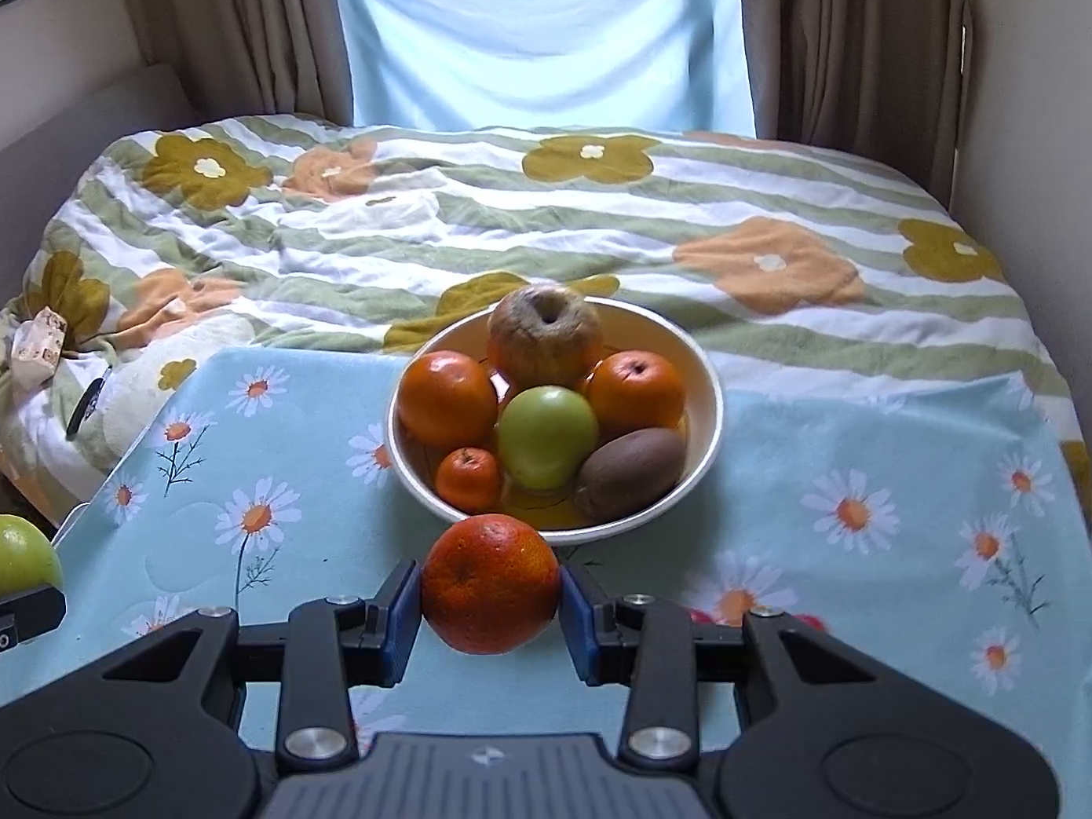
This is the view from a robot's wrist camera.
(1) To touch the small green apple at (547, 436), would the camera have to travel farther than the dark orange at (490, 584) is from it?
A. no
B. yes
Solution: B.
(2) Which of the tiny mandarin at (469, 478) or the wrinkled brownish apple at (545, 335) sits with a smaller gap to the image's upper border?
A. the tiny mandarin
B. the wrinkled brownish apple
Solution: B.
